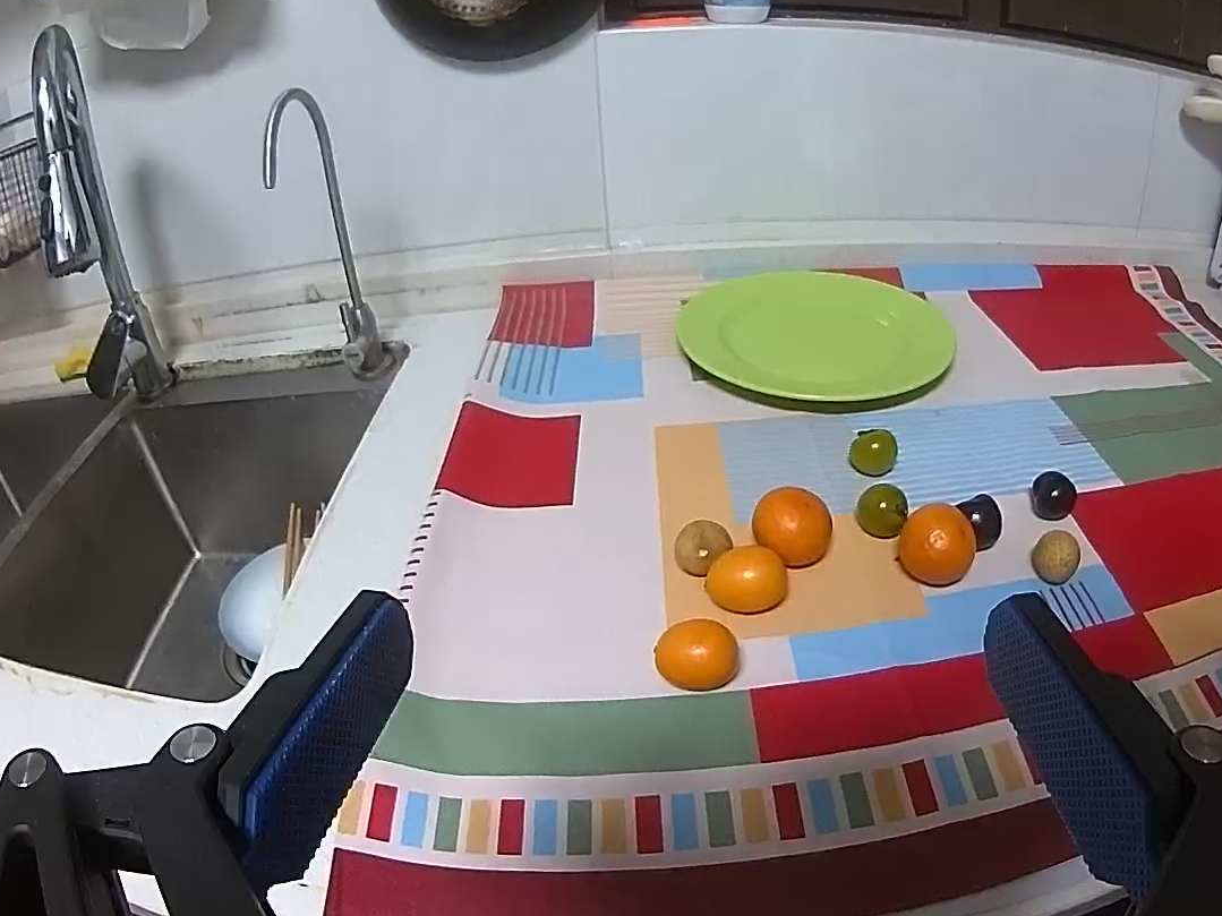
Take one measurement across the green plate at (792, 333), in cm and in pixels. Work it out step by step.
Actual size ≈ 21.7 cm
Edge pixels: (677, 337), (954, 337)
Size in the image = 954 − 677 = 277 px
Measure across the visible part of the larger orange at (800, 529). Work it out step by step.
Actual size ≈ 4.2 cm
Edge pixels: (759, 499), (827, 549)
Size in the image = √((827 − 759)² + (549 − 499)²) = 84 px
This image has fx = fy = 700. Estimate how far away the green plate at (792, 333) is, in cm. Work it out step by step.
Distance from the camera = focal length × actual size / size in the image = 700 × 21.7 / 277 = 54.8 cm
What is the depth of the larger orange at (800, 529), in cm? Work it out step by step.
Distance from the camera = focal length × actual size / size in the image = 700 × 4.2 / 84 = 35.0 cm
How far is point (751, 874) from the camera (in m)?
0.210
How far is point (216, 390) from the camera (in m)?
0.555
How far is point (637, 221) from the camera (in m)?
0.630
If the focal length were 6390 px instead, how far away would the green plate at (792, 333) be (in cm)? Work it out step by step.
Distance from the camera = focal length × actual size / size in the image = 6390 × 21.7 / 277 = 500.6 cm
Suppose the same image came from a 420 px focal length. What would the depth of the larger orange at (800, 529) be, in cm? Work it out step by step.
Distance from the camera = focal length × actual size / size in the image = 420 × 4.2 / 84 = 21.0 cm
